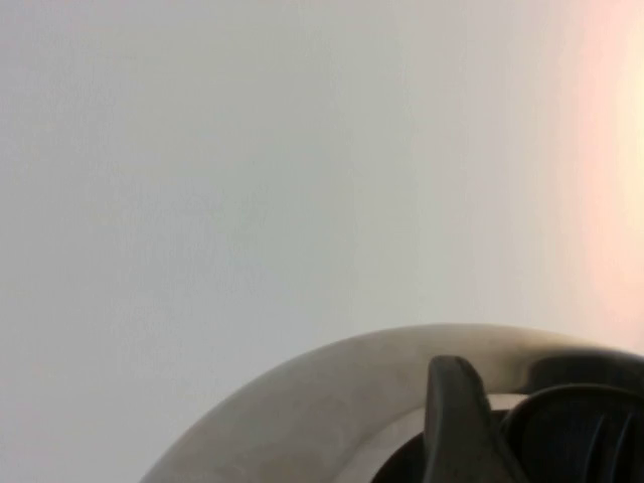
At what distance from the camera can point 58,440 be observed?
369 millimetres

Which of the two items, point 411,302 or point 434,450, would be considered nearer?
point 434,450

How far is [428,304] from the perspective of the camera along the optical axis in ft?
1.684

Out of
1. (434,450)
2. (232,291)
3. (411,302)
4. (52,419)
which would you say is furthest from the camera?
(411,302)

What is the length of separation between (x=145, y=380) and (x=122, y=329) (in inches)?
1.47

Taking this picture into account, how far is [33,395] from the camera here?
35.8 cm

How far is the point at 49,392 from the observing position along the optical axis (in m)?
0.363

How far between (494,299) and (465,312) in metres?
0.035

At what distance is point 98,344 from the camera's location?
379mm

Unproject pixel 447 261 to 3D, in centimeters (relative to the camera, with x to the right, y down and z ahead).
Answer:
(11.0, 1.0, 51.8)

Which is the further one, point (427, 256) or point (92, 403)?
point (427, 256)

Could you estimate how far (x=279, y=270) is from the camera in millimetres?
439

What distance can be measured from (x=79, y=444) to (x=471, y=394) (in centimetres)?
34.5

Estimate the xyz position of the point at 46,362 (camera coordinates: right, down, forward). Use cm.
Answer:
(-15.9, 6.6, 36.0)

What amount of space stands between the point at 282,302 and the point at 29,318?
167mm

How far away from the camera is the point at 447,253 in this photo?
1.697 ft

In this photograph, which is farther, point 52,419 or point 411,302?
point 411,302

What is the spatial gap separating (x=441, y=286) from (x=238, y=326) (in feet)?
0.610

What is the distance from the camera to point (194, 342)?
411 mm

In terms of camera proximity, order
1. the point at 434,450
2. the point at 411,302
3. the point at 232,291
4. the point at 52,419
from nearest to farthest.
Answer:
the point at 434,450 → the point at 52,419 → the point at 232,291 → the point at 411,302

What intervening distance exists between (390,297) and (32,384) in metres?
0.265

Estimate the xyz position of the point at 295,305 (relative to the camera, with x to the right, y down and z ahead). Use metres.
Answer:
(-0.017, 0.041, 0.450)

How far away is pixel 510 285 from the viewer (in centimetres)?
55.9
